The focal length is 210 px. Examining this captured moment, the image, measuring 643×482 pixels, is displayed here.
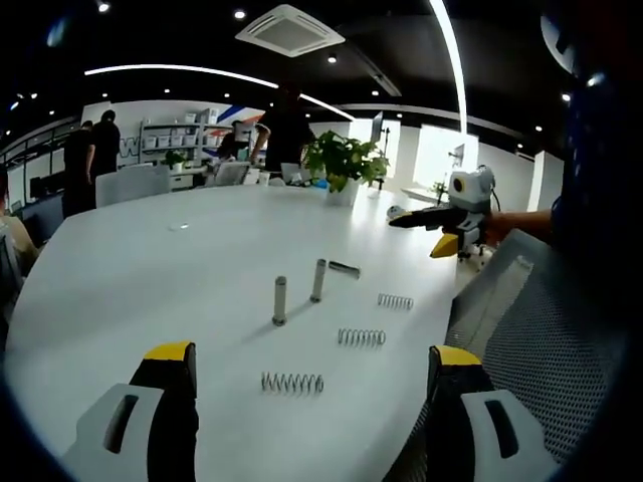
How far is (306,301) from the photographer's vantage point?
0.914 feet

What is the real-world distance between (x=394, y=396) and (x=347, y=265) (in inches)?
10.43

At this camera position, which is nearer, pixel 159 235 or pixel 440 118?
pixel 159 235

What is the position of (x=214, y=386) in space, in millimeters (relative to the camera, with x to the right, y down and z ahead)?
(-89, 119, 140)

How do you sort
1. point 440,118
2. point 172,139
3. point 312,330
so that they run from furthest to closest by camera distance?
1. point 440,118
2. point 172,139
3. point 312,330

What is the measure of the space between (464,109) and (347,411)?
4.923 meters

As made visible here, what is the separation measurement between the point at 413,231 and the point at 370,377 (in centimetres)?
63.3

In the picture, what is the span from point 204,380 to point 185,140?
524.3 centimetres

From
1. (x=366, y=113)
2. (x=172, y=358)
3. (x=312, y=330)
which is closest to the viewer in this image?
(x=172, y=358)

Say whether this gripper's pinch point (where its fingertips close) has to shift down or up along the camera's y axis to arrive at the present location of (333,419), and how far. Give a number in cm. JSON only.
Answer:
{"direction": "down", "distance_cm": 7.9}

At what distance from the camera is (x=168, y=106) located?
3099 mm

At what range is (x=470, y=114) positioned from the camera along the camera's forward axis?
303.2cm

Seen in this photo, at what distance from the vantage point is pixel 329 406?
5.59 inches

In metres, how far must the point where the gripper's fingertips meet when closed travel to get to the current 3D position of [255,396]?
0.089

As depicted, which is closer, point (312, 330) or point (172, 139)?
point (312, 330)

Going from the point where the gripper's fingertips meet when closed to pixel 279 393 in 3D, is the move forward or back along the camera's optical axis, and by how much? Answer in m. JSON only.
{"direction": "forward", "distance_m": 0.033}

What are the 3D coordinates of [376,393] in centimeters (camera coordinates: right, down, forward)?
(5.3, 13.2, 15.6)

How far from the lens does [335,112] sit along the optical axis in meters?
5.347

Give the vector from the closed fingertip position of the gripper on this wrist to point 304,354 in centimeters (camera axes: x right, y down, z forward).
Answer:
(-1.6, 4.8, 7.9)

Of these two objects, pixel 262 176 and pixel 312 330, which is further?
pixel 262 176

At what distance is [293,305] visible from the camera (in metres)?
0.267

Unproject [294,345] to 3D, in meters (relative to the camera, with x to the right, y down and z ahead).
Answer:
(-0.024, 0.101, 0.204)

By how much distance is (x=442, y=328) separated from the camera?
24.3cm

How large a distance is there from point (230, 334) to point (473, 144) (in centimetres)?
555.5

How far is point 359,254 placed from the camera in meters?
0.449

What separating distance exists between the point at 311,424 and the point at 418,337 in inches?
6.61

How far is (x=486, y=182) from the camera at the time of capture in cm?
24.8
